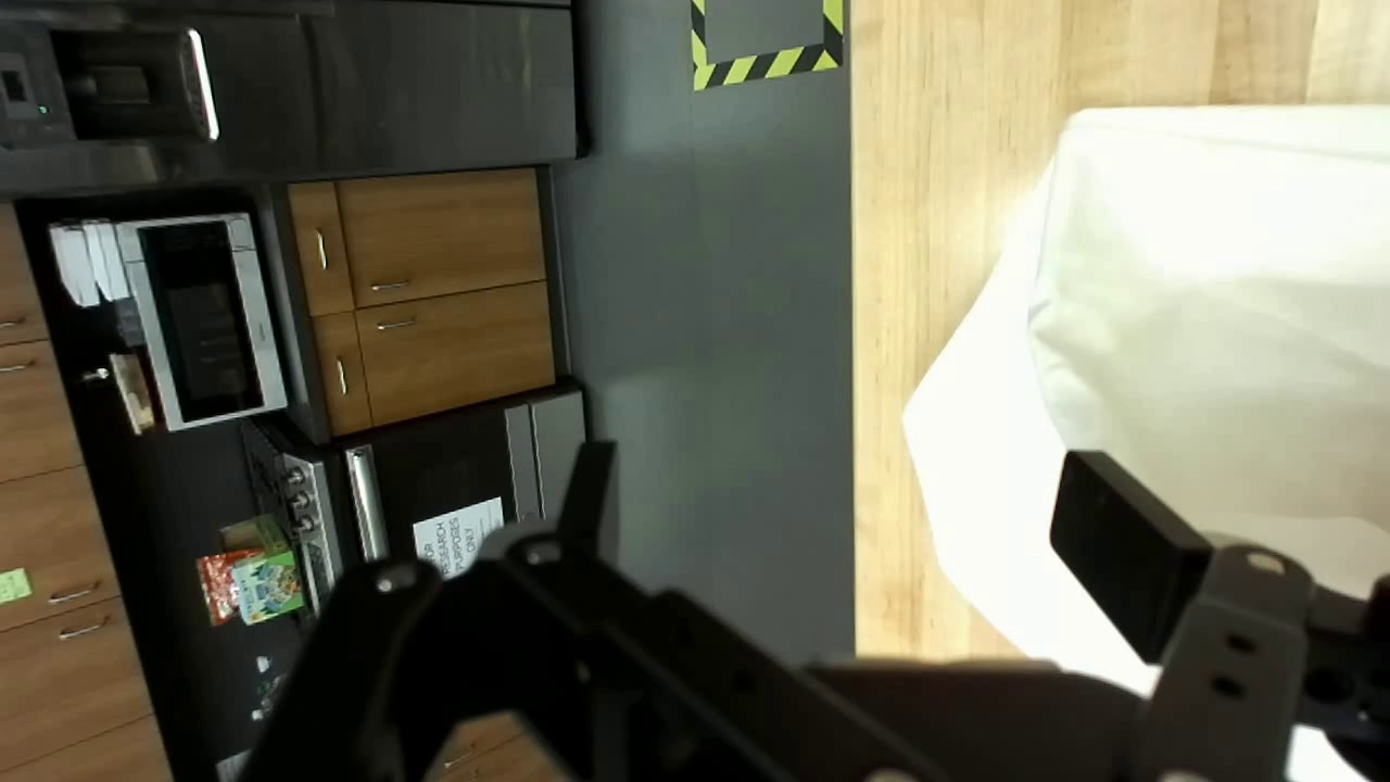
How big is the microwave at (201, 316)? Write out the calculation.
Real span ≈ 55.3 cm
Edge pixels: (181, 216), (223, 420)
Span in the image = √((223 − 181)² + (420 − 216)²) = 208 px
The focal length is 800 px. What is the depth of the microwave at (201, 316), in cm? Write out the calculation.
Distance = focal length × real span / span in the image = 800 × 55.3 / 208 = 212.7 cm
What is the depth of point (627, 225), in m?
2.27
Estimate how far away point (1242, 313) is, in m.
0.27
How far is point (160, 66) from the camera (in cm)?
170.9
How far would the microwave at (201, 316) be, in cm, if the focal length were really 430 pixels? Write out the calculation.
Distance = focal length × real span / span in the image = 430 × 55.3 / 208 = 114.3 cm
